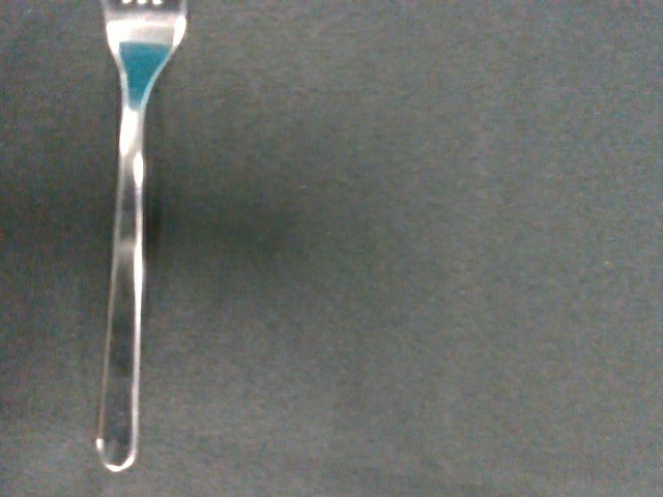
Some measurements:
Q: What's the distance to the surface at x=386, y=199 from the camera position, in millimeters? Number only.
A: 213
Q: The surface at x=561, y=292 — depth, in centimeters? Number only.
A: 21
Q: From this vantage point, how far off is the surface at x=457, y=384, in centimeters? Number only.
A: 21
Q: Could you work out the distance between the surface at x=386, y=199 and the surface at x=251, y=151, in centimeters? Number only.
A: 5
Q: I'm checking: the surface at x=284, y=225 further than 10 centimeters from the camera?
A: yes
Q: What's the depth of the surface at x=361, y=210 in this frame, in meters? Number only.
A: 0.21
